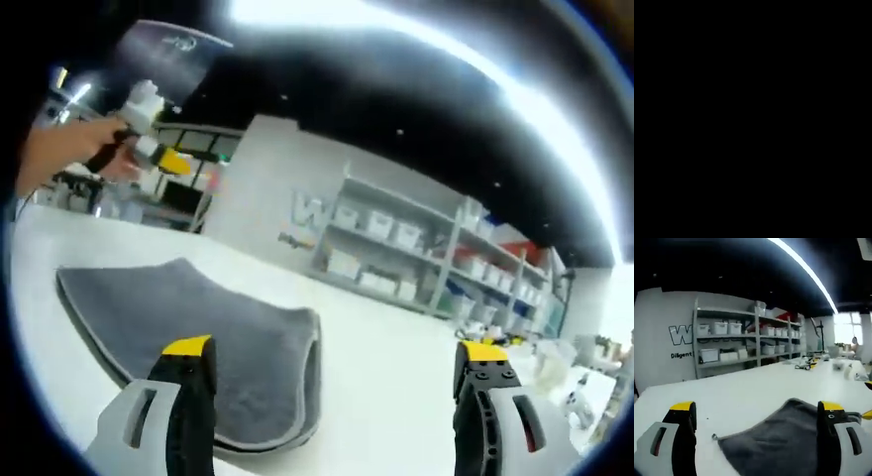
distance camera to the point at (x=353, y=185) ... 2.41 m.
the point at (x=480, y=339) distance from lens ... 0.60 m.
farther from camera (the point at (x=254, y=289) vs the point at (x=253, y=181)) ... The point at (x=253, y=181).
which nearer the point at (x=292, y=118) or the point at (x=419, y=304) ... The point at (x=419, y=304).
